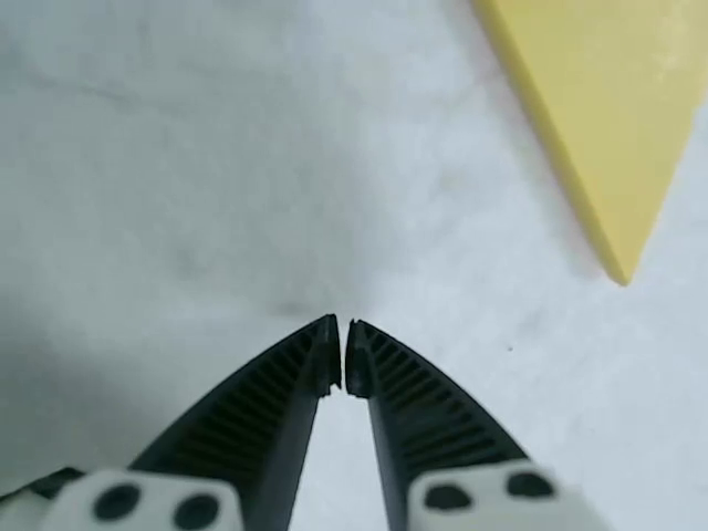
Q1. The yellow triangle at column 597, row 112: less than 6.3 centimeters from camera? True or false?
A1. False

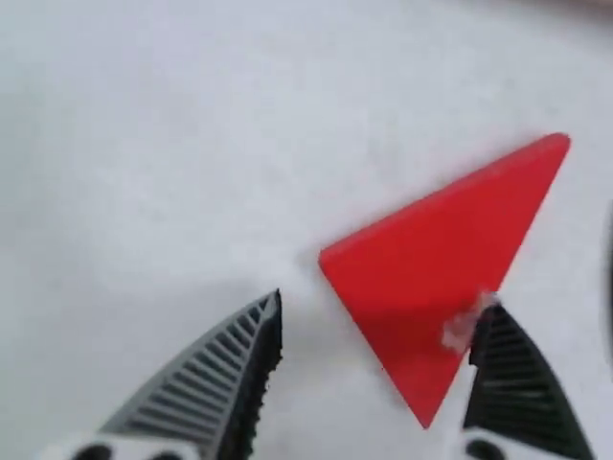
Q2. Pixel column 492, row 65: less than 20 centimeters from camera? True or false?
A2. True

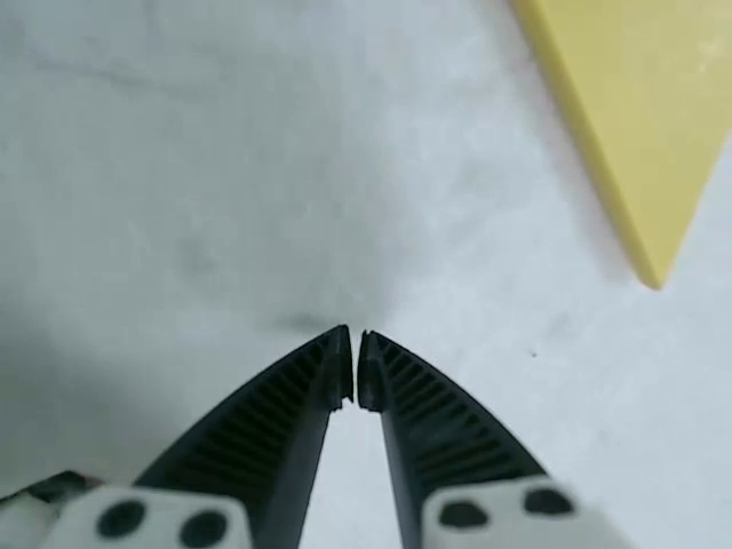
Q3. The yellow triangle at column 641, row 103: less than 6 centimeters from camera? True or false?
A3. False

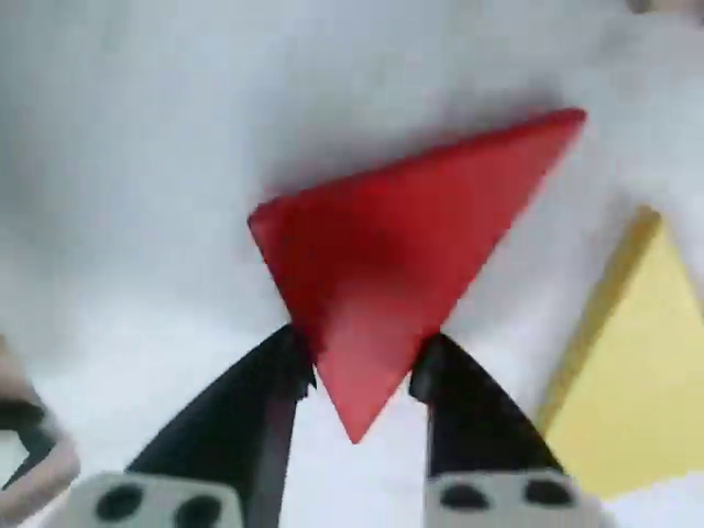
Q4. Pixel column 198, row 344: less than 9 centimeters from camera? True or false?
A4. False

